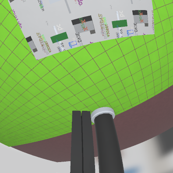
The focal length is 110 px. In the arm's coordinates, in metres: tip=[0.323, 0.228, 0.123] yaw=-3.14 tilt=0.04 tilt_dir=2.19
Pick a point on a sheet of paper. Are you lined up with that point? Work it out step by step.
Sheet of paper: pixel (79, 15)
Going straight down, the gripper lands at: (76, 56)
Gap right in the image ≈ 0.002 m
Gap up in the image ≈ 0.094 m
Image right, in the arm's axes = (cos(yaw), sin(yaw)) = (cos(-3.14), sin(-3.14)) = (-1.000, -0.002)
Image up, in the arm's axes = (-sin(yaw), cos(yaw)) = (0.002, -1.000)
Move = gap right × image right + gap up × image up = 0.002 × (-1.000, -0.002) + 0.094 × (0.002, -1.000) = (-0.002, -0.094) m
Target = tip + move = (0.323, 0.228) + (-0.002, -0.094) = (0.321, 0.134) m
Length of the move = √((-0.002)² + (-0.094)²) = 0.094 m
Lined up (within 0.02 m)? 0.094 ≥ 0.02, so no
